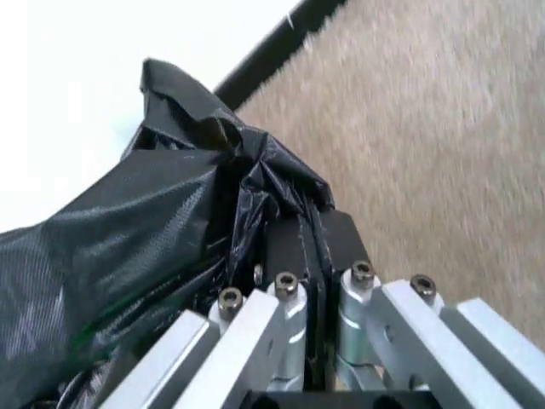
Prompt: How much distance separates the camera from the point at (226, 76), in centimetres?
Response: 47.7 centimetres from the camera.

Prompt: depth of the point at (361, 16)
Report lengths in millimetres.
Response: Around 428 millimetres.

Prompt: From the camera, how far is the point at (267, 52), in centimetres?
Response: Looks like 46.9 centimetres.

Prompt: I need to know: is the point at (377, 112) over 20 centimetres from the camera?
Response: yes

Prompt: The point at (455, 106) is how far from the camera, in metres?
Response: Roughly 0.328 metres from the viewpoint.

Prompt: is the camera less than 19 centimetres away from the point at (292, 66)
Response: no

